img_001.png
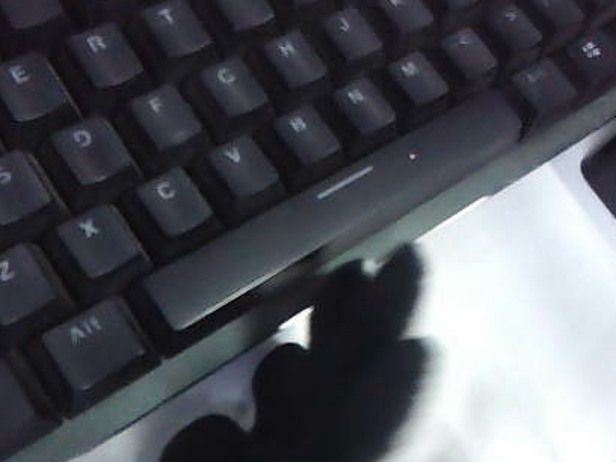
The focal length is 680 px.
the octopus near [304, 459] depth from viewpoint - 177 mm
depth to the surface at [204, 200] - 162 mm
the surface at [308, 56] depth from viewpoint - 177 mm
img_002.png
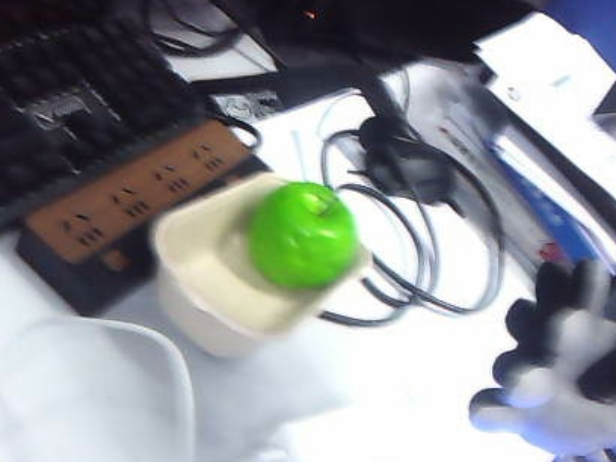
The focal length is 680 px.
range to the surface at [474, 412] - 290 mm
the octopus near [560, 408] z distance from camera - 284 mm
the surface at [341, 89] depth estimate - 752 mm
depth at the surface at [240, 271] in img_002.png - 516 mm
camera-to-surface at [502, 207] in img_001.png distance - 227 mm
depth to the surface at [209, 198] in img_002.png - 480 mm
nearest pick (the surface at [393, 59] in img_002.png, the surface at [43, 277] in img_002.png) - the surface at [43, 277] in img_002.png
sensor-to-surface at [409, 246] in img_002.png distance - 653 mm
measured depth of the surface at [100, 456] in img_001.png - 163 mm
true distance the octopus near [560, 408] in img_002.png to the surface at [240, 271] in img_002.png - 283 mm
